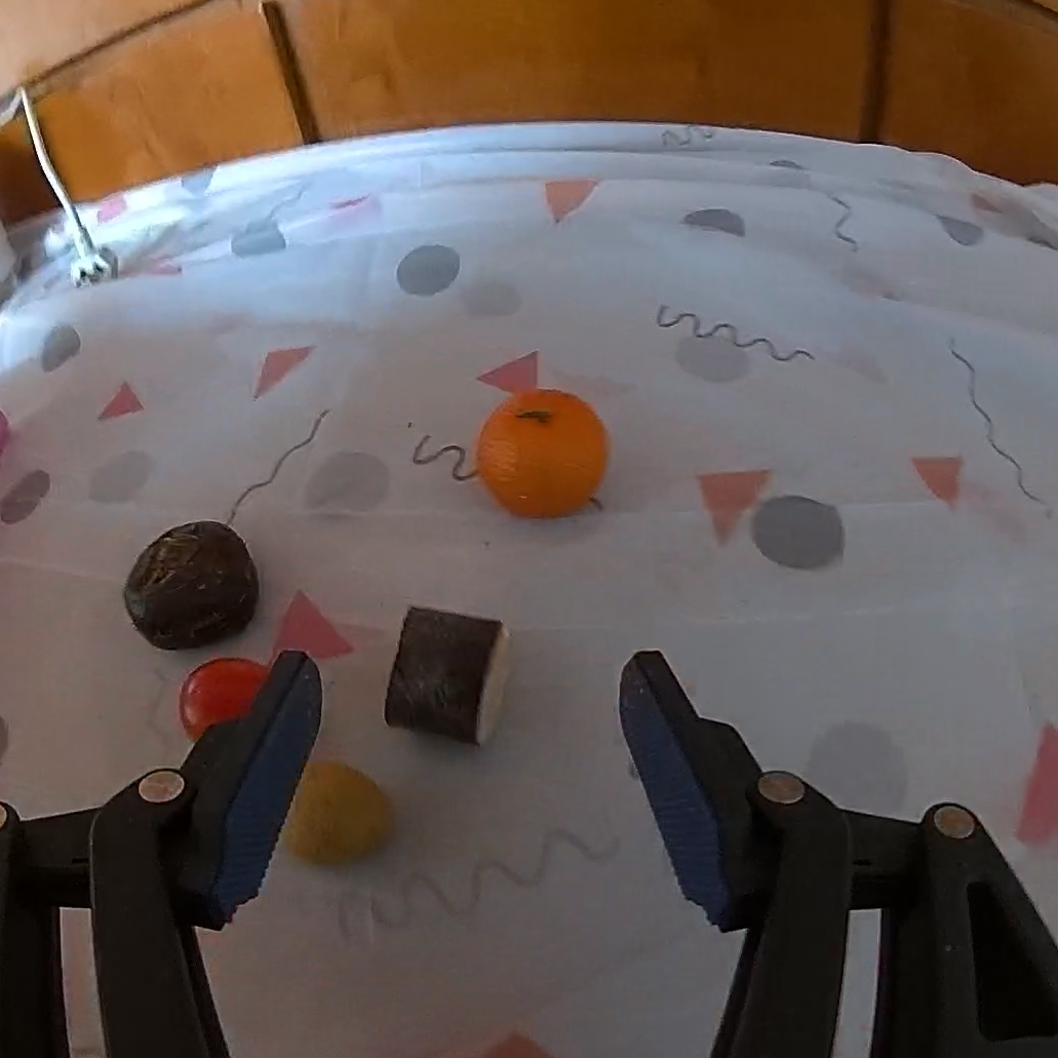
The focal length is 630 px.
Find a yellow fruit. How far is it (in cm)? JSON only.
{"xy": [340, 812], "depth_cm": 12.2}
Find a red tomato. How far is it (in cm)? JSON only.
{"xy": [219, 694], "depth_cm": 14.1}
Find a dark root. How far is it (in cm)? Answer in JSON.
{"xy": [191, 586], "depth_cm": 16.5}
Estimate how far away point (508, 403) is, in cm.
18.2
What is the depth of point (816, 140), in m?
0.307
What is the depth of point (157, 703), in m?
0.163
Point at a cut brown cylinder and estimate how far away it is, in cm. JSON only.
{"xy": [447, 689], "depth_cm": 12.9}
